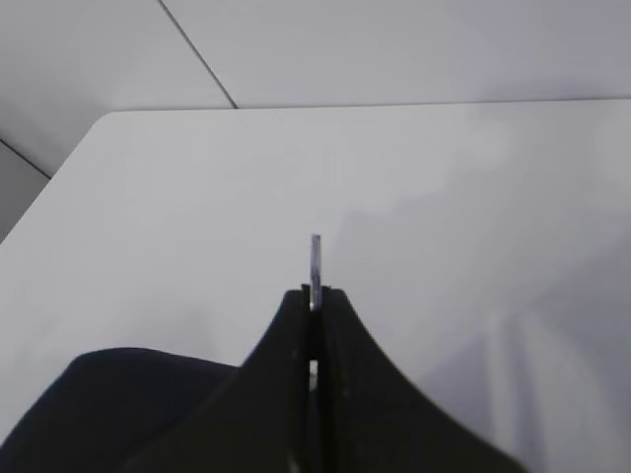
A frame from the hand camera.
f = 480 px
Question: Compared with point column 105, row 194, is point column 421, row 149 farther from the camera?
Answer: Nope.

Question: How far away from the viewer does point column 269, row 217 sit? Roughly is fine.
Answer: About 0.45 m.

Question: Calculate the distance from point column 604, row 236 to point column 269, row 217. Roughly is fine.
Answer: About 0.27 m.

